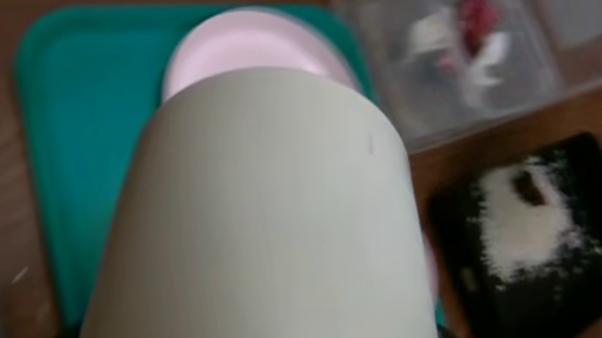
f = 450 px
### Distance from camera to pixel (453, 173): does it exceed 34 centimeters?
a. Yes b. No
a.

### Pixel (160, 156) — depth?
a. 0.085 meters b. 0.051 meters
a.

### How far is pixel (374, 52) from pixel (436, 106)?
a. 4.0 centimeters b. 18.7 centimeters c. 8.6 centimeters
c.

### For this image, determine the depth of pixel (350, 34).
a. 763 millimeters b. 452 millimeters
b.

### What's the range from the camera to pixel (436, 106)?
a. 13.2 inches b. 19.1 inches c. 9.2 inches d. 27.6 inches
b.

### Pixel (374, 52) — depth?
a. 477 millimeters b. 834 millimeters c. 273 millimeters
a.

